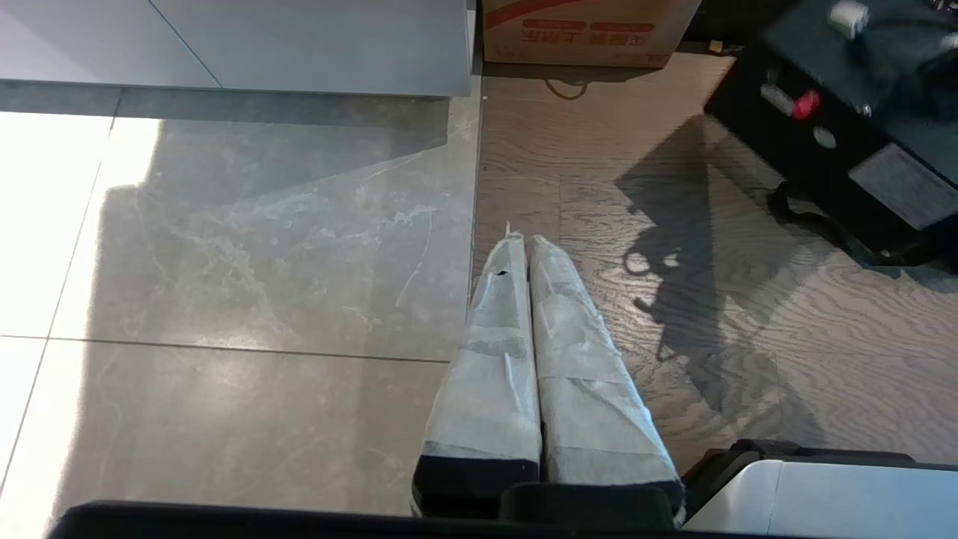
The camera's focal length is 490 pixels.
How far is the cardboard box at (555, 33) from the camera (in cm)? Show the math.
Physical span ~ 30.1 cm
Edges: (484, 33), (682, 33)
Span in pixels = 682 - 484 = 198 px
Depth = focal length * physical span / span in pixels = 490 * 30.1 / 198 = 74.5 cm
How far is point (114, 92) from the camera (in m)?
0.82
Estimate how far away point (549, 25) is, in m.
0.72
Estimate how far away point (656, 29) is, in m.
0.72
